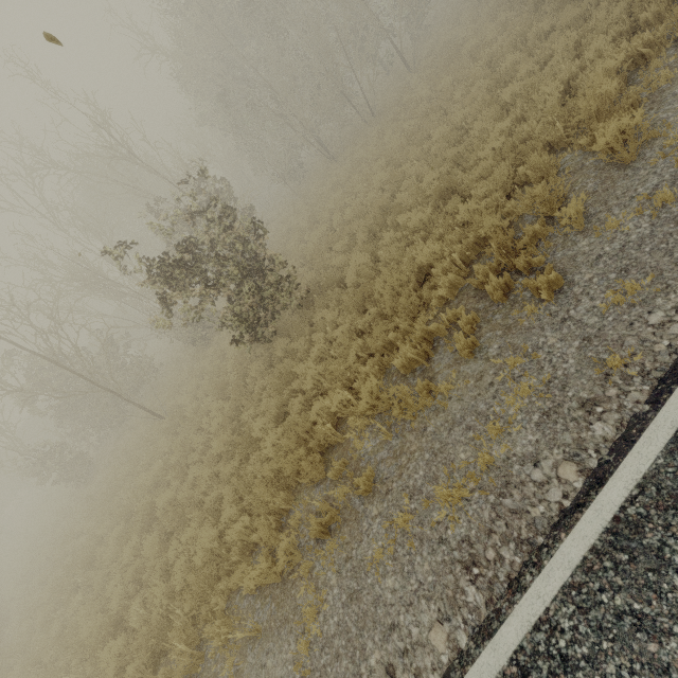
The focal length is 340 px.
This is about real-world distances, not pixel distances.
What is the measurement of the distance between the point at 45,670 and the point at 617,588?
13819 millimetres

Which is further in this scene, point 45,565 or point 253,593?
point 45,565

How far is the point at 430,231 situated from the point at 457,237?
5.39 feet

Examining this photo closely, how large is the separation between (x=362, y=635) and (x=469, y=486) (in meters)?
2.02

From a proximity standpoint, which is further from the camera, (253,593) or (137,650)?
(137,650)

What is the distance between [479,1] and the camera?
60.7 feet

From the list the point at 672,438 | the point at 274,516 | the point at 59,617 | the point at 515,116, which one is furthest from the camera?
the point at 59,617

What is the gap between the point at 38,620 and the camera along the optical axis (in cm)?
1098

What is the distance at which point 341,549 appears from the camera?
4.61m

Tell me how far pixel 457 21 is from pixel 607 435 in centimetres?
2339

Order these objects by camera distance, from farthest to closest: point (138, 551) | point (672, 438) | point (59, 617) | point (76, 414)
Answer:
point (76, 414)
point (59, 617)
point (138, 551)
point (672, 438)

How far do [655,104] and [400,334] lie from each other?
205 inches

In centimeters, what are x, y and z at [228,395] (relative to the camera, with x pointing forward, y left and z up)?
(1124, 367, -188)

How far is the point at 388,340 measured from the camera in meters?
6.54

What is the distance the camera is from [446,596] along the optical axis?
337 centimetres

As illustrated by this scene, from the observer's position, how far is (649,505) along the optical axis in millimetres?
2602

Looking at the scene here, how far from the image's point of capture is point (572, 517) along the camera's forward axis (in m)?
2.94

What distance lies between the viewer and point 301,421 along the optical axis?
6.85 m

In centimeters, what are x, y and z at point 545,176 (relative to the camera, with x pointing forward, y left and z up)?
(590, -359, 283)

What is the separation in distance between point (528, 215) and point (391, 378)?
144 inches

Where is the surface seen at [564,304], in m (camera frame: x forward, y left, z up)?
(4.32, -2.87, 0.44)

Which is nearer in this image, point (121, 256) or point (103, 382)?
point (121, 256)

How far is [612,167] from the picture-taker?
504 cm
